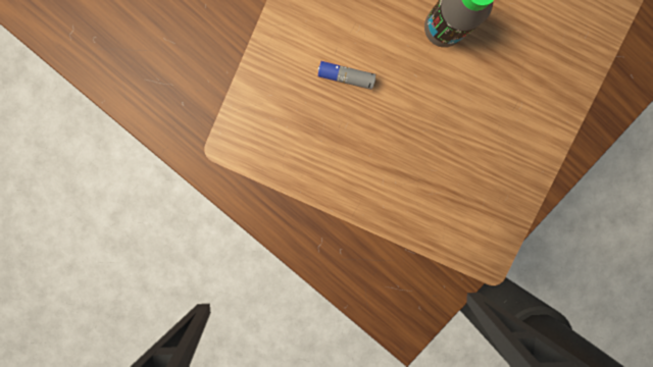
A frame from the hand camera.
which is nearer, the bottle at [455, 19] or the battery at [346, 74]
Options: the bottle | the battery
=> the bottle
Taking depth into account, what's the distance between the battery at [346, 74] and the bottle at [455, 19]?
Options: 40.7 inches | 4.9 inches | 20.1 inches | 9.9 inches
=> 4.9 inches
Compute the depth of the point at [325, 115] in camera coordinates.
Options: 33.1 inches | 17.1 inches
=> 17.1 inches
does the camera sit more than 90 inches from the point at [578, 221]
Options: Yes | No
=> No
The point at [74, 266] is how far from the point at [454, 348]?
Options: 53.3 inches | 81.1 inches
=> 53.3 inches
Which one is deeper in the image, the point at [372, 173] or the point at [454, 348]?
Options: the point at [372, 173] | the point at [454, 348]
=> the point at [454, 348]
